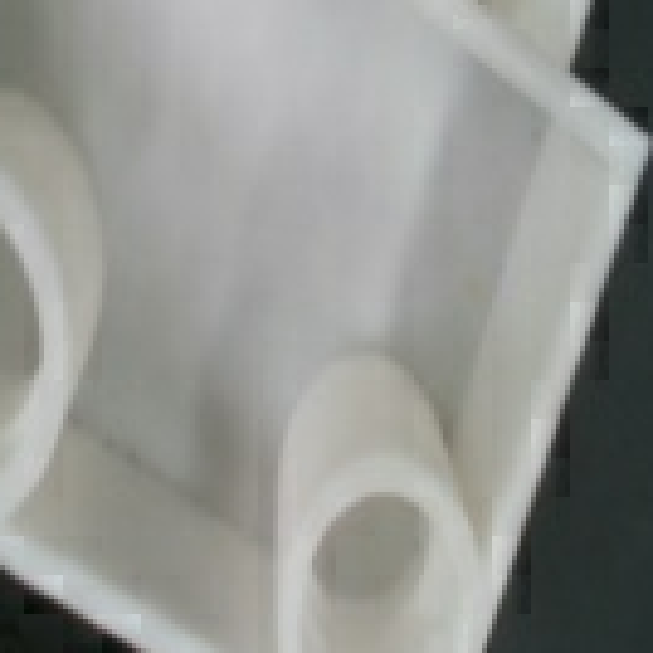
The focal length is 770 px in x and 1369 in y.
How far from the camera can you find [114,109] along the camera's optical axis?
130 mm

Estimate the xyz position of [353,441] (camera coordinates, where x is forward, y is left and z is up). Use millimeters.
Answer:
(122, -4, -10)

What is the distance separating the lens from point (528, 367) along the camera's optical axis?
0.401ft

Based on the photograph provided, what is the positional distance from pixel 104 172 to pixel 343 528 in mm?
58

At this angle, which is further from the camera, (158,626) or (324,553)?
(324,553)

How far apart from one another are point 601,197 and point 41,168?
0.273ft

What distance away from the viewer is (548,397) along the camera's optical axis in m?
0.116

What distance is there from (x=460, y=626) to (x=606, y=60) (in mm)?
62

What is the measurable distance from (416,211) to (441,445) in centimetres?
2.4

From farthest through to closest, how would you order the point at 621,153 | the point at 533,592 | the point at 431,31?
the point at 533,592, the point at 431,31, the point at 621,153

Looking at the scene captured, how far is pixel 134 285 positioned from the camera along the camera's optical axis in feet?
0.448

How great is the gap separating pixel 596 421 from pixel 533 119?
38 mm

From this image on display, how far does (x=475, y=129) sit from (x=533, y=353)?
1.05 inches

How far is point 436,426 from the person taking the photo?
13.6 cm

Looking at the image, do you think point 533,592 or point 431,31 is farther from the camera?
point 533,592

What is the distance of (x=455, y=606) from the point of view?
4.99 inches

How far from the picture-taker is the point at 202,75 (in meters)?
0.130

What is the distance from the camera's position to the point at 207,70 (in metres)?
0.130

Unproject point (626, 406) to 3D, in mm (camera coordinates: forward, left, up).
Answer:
(151, -58, -9)

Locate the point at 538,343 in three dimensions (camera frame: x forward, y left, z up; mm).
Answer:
(121, -33, -1)

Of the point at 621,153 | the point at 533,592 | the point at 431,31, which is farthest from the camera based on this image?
the point at 533,592

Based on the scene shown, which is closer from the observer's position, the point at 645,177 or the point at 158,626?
the point at 158,626

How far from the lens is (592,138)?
0.110m
